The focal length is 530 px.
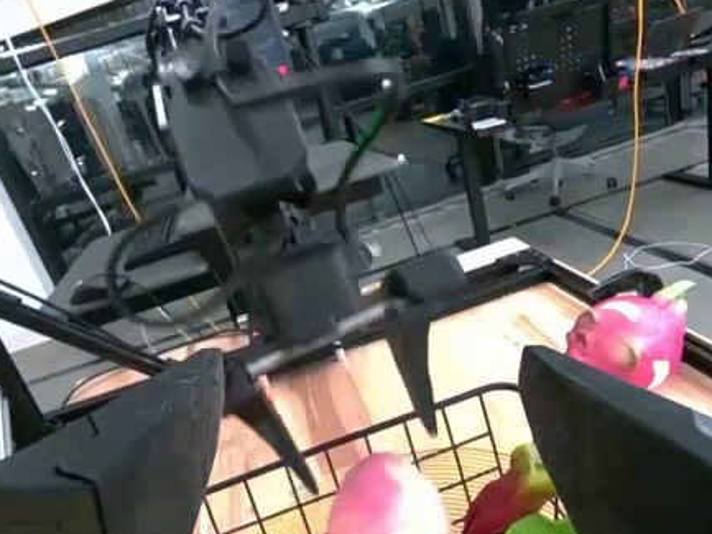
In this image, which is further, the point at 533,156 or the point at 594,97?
the point at 533,156

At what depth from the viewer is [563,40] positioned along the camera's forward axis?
2302mm

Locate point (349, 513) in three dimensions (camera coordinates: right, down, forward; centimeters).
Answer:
(-0.4, 14.6, 31.0)

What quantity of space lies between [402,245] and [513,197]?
0.919 meters

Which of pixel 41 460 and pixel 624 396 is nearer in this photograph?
pixel 41 460

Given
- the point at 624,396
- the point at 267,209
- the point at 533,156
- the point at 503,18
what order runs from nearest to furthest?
the point at 624,396 → the point at 267,209 → the point at 503,18 → the point at 533,156

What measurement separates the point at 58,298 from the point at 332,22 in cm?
284.5

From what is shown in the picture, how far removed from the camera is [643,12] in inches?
94.28

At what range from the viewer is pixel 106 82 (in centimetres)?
333.9

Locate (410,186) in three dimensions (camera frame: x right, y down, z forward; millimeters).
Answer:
(373, -561, 3745)

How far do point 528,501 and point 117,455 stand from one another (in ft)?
1.027

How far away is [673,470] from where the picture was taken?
67 mm

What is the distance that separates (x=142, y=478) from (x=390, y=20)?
12.220 feet

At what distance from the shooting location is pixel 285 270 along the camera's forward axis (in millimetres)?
294

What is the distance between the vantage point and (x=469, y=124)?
8.360ft

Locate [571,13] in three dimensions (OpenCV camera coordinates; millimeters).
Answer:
(897, -1060, 2271)

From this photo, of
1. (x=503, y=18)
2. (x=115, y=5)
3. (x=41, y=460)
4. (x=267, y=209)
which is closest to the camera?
(x=41, y=460)

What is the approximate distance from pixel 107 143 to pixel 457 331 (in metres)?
3.403

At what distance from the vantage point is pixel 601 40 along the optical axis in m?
2.342

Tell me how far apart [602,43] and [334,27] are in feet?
5.485

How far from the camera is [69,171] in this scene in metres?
3.454

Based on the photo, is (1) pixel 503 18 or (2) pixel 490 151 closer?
(1) pixel 503 18

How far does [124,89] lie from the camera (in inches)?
132.66
